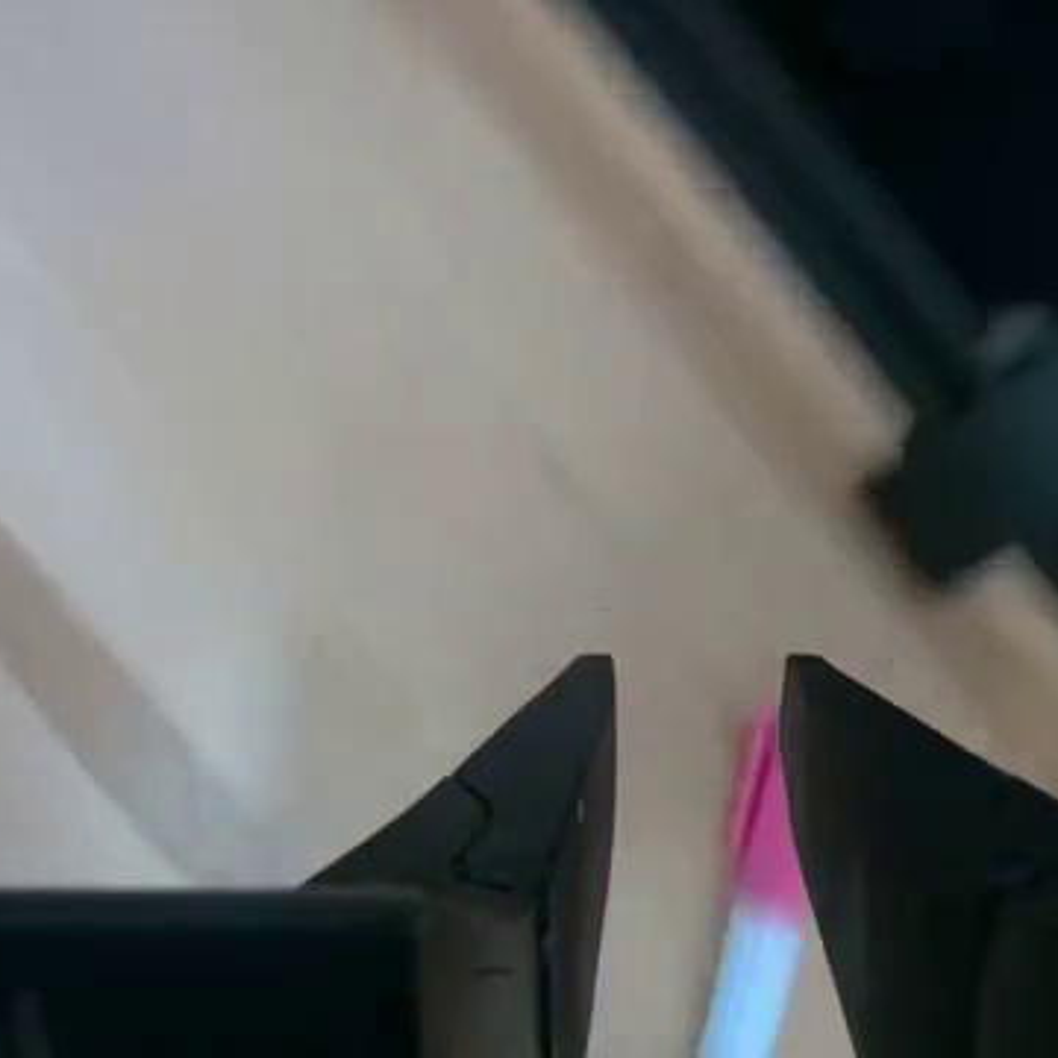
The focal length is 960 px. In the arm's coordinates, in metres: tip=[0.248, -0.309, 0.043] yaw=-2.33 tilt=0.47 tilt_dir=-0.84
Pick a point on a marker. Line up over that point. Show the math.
Marker: pixel (747, 900)
Going straight down, the gripper lands at: (665, 689)
Offset right in the picture ≈ 0.014 m
Offset up in the picture ≈ -0.036 m
Picture right, in the arm's axes = (cos(yaw), sin(yaw)) = (cos(-2.33), sin(-2.33)) = (-0.688, -0.725)
Picture up, in the arm's axes = (-sin(yaw), cos(yaw)) = (0.725, -0.688)
Move = offset right × picture right + offset up × picture up = 0.014 × (-0.688, -0.725) + (-0.036) × (0.725, -0.688) = (-0.036, 0.015) m
Target = tip + move = (0.248, -0.309) + (-0.036, 0.015) = (0.212, -0.294) m
Length of the move = √((-0.036)² + 0.015²) = 0.039 m
Lined up to begin with (within 0.02 m)? 0.039 ≥ 0.02, so no
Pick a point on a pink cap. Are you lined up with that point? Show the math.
Pink cap: pixel (756, 800)
Going straight down, the gripper lands at: (665, 689)
Offset right in the picture ≈ 0.016 m
Offset up in the picture ≈ -0.020 m
Picture right, in the arm's axes = (cos(yaw), sin(yaw)) = (cos(-2.33), sin(-2.33)) = (-0.688, -0.725)
Picture up, in the arm's axes = (-sin(yaw), cos(yaw)) = (0.725, -0.688)
Move = offset right × picture right + offset up × picture up = 0.016 × (-0.688, -0.725) + (-0.020) × (0.725, -0.688) = (-0.026, 0.002) m
Target = tip + move = (0.248, -0.309) + (-0.026, 0.002) = (0.222, -0.307) m
Length of the move = √((-0.026)² + 0.002²) = 0.026 m
Lined up (within 0.02 m)? 0.026 ≥ 0.02, so no
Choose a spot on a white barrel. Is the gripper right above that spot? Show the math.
White barrel: pixel (742, 994)
Going straight down, the gripper lands at: (665, 689)
Offset right in the picture ≈ 0.013 m
Offset up in the picture ≈ -0.053 m
Picture right, in the arm's axes = (cos(yaw), sin(yaw)) = (cos(-2.33), sin(-2.33)) = (-0.688, -0.725)
Picture up, in the arm's axes = (-sin(yaw), cos(yaw)) = (0.725, -0.688)
Move = offset right × picture right + offset up × picture up = 0.013 × (-0.688, -0.725) + (-0.053) × (0.725, -0.688) = (-0.047, 0.027) m
Target = tip + move = (0.248, -0.309) + (-0.047, 0.027) = (0.201, -0.282) m
Length of the move = √((-0.047)² + 0.027²) = 0.054 m
Lined up (within 0.02 m)? 0.054 ≥ 0.02, so no
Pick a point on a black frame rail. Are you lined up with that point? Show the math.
Black frame rail: pixel (965, 351)
Going straight down, the gripper lands at: (665, 689)
Offset right in the picture ≈ 0.057 m
Offset up in the picture ≈ 0.061 m
Picture right, in the arm's axes = (cos(yaw), sin(yaw)) = (cos(-2.33), sin(-2.33)) = (-0.688, -0.725)
Picture up, in the arm's axes = (-sin(yaw), cos(yaw)) = (0.725, -0.688)
Move = offset right × picture right + offset up × picture up = 0.057 × (-0.688, -0.725) + 0.061 × (0.725, -0.688) = (0.005, -0.083) m
Target = tip + move = (0.248, -0.309) + (0.005, -0.083) = (0.253, -0.392) m
Length of the move = √(0.005² + (-0.083)²) = 0.083 m
Lined up (within 0.02 m)? 0.083 ≥ 0.02, so no
